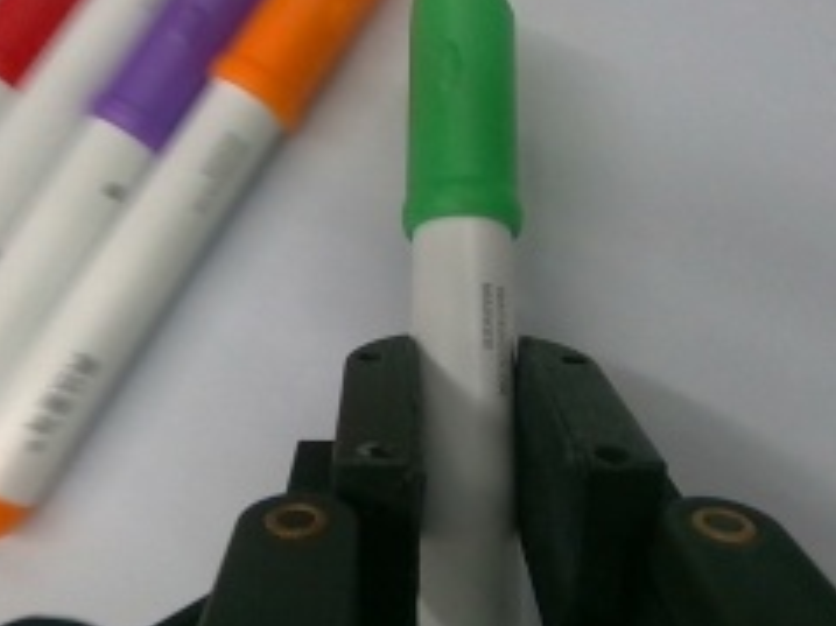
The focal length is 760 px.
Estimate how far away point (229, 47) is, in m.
0.139
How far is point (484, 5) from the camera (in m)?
0.109
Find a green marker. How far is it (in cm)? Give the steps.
Pixel: (459, 187)
Edge pixels: (421, 353), (512, 353)
Size in the image = 512 − 421 = 91 px
Actual size ≈ 1.1 cm
Distance from the camera = focal length × actual size / size in the image = 760 × 1.1 / 91 = 9.2 cm
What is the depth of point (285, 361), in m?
0.137
